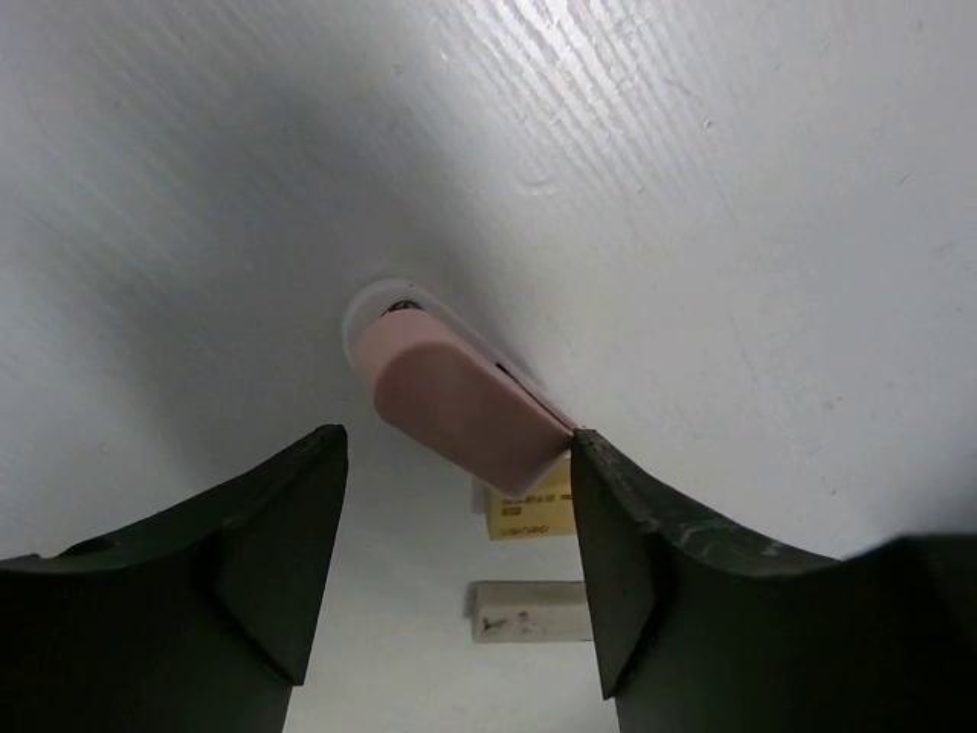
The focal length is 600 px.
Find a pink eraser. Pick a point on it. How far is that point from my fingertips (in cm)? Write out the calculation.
Where the fingertips would meet: pixel (455, 439), depth ≈ 14.9 cm
Pink eraser: pixel (438, 390), depth ≈ 13.1 cm
Ahead = object depth - fingertip depth = 13.1 - 14.9 = -1.8 cm
Right of the fingertips ≈ -0.3 cm
Down from the fingertips ≈ -1.3 cm
Straight-line distance = sqrt(ahead^2 + right^2 + down^2) = sqrt((-1.8)^2 + (-0.3)^2 + (-1.3)^2) = 2.2 cm
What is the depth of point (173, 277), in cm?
14.5
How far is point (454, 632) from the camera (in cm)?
22.7
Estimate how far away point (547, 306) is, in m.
0.161
